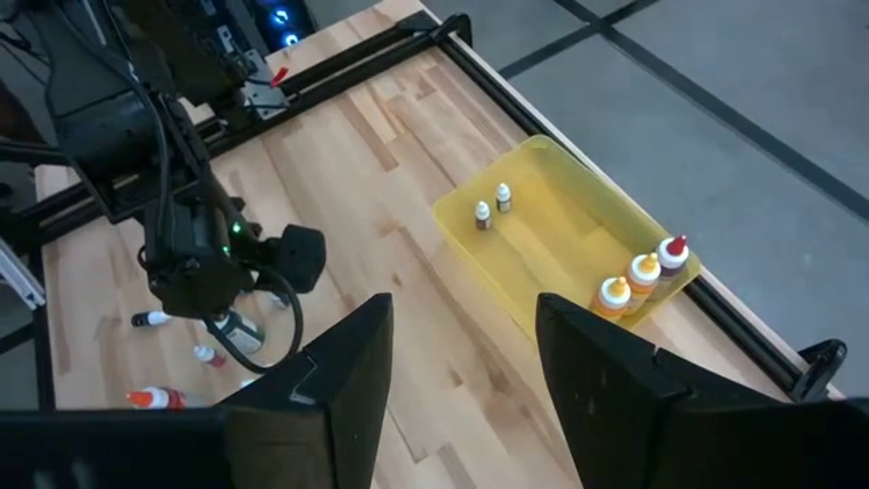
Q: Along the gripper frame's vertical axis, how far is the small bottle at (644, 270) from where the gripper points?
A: The gripper should go 12.1 cm down.
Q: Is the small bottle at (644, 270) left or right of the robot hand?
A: Right!
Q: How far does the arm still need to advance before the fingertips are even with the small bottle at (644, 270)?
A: 29.3 cm in the pointing direction.
